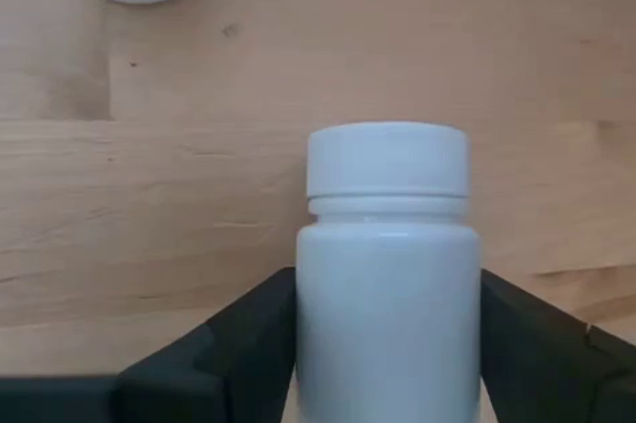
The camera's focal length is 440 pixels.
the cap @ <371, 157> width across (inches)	0.5
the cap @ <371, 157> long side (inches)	1.3
